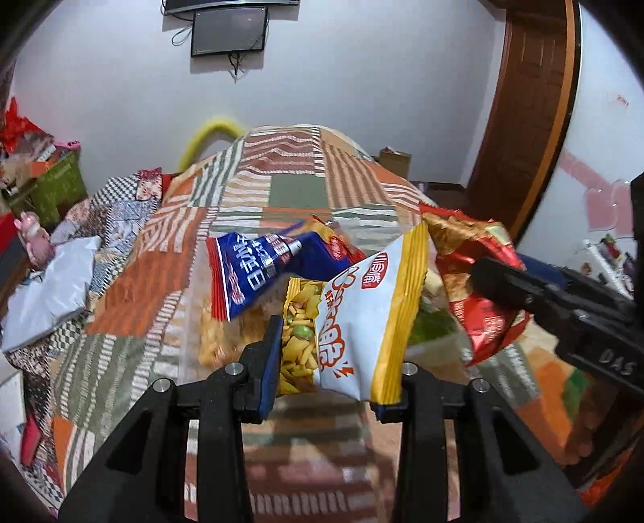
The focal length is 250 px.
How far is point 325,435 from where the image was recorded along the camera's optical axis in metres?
0.163

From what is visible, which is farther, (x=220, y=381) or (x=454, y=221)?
(x=454, y=221)

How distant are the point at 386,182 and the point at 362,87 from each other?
1.195 m

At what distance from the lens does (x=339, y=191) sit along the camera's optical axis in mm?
474

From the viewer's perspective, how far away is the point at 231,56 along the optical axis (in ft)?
3.053

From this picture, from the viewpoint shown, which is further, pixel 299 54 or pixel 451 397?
pixel 299 54

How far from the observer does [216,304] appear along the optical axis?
0.132 meters

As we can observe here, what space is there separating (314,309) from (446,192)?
2.364 metres

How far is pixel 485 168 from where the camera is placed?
174.5 cm

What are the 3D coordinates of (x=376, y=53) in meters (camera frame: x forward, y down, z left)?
(1.131, -1.300, -0.338)

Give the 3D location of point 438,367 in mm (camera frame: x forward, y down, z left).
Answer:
(219, 112, -120)

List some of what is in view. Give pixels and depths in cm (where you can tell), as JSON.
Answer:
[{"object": "blue snack bag", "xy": [257, 269], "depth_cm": 13.9}, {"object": "clear snack box", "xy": [193, 317]}, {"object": "wooden door", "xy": [523, 105]}, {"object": "yellow-and-white snack bag", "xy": [358, 322], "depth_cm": 8.3}]

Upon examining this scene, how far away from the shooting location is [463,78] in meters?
1.331

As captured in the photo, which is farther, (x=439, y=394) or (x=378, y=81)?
(x=378, y=81)

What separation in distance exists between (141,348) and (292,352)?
210 millimetres

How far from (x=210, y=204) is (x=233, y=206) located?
44 mm

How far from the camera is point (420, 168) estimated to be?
186.4 centimetres

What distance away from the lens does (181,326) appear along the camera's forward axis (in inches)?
9.06
